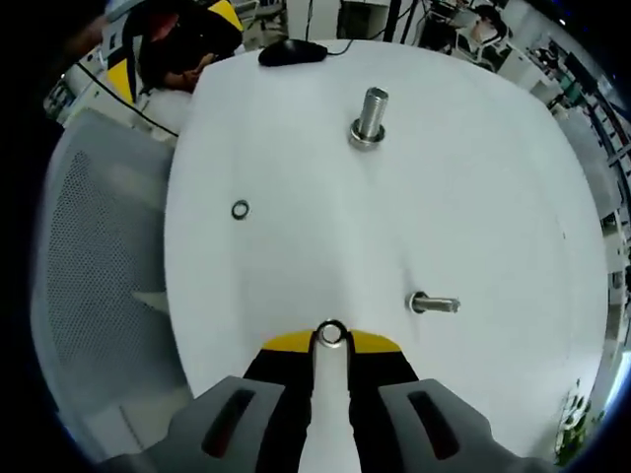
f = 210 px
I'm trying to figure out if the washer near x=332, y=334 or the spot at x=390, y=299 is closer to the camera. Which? The washer near x=332, y=334.
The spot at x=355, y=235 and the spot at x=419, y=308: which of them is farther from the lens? The spot at x=355, y=235.
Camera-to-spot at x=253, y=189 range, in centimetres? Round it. 19 centimetres.
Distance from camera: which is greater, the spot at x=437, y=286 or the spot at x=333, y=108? The spot at x=333, y=108.
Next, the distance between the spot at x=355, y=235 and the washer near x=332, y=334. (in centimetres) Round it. 9 centimetres.
